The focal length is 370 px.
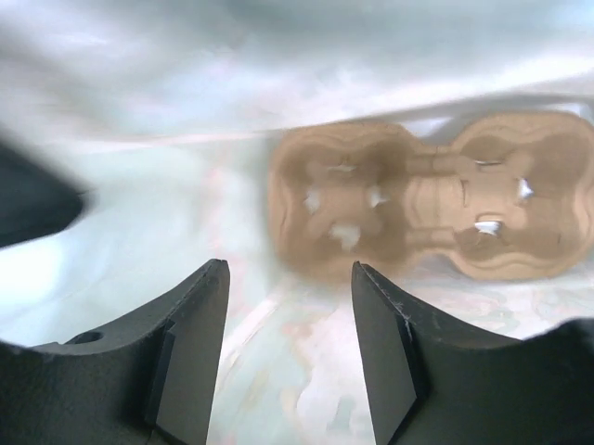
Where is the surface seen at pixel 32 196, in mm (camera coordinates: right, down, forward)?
(-66, -7, 90)

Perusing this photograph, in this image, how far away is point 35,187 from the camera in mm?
89

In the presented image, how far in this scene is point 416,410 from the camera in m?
0.074

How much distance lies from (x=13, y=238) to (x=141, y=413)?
2.29 inches

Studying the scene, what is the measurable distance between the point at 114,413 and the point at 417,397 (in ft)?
0.184

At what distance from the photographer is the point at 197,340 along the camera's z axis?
0.332 ft

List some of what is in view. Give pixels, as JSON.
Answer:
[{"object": "moulded-pulp carrier", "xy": [432, 200]}]

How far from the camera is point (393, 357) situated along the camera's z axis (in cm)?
9.0

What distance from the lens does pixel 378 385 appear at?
10.5 cm

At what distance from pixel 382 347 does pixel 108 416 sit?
0.222 ft

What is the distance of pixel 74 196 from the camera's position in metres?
0.100

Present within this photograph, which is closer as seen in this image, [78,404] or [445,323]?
[78,404]

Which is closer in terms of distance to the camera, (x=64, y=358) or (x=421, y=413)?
(x=64, y=358)

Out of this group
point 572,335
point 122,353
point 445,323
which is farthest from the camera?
point 445,323

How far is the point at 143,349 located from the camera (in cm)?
6.6

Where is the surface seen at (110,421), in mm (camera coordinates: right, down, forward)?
(-31, 33, 60)

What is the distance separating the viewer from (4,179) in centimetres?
8.3
